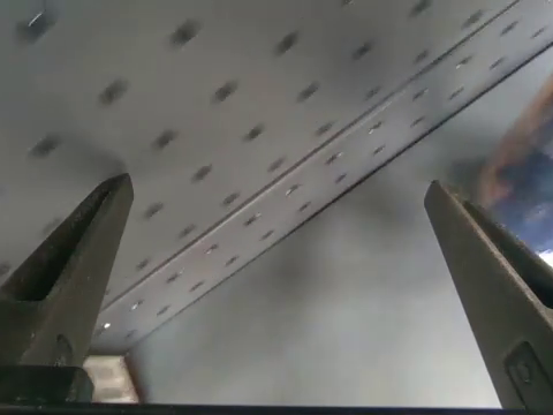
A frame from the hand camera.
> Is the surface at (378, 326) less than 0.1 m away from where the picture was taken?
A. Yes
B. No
B
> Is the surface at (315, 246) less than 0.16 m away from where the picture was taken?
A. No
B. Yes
A
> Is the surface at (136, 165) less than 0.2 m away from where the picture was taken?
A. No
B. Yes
B
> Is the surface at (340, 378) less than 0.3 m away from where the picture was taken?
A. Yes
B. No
A
